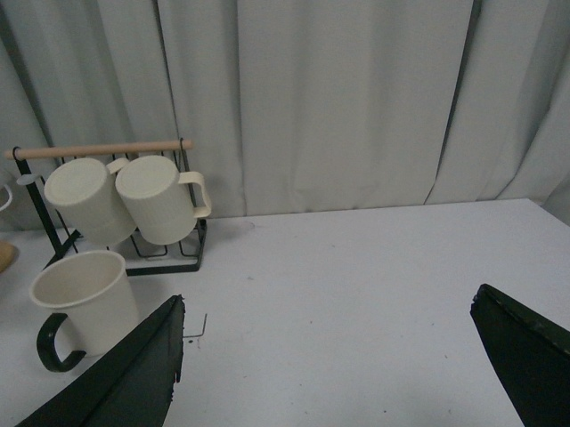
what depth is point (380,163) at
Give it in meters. 0.604
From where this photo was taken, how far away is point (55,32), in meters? 0.441
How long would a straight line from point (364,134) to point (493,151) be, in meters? 0.232
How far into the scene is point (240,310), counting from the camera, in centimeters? 46.0
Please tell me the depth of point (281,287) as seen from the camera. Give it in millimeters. 494
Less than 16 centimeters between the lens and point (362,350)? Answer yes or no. No
